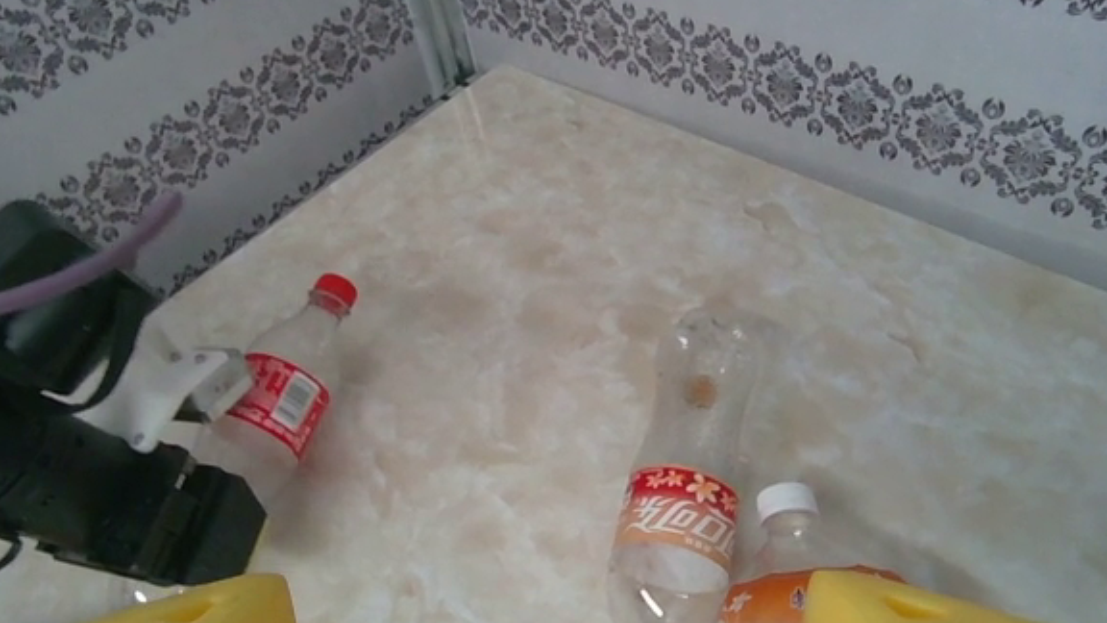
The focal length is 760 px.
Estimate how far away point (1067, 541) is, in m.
0.402
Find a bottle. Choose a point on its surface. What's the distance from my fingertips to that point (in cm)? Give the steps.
Where the fingertips would meet: pixel (549, 611), depth ≈ 9.3 cm
Bottle: pixel (669, 566), depth ≈ 37.8 cm
Forward = object depth - fingertip depth = 37.8 - 9.3 = 28.5 cm
Right of the fingertips ≈ 6.2 cm
Down from the fingertips ≈ 8.5 cm
Total distance = √(forward² + right² + down²) = √(28.5² + 6.2² + 8.5²) = 30.4 cm
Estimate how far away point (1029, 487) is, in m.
0.424
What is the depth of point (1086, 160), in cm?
46.8
